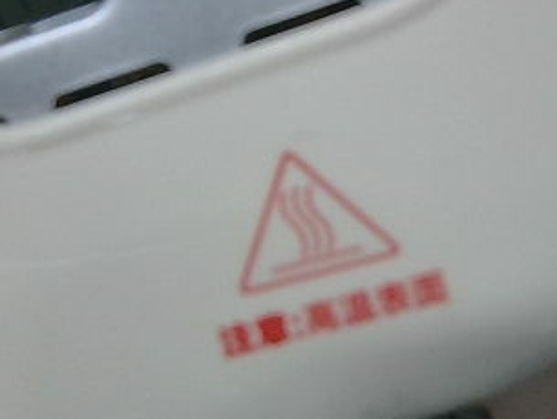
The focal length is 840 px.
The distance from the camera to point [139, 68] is 9.4 cm.
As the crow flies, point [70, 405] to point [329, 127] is 4.3 cm.
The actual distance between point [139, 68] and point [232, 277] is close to 2.5 cm.
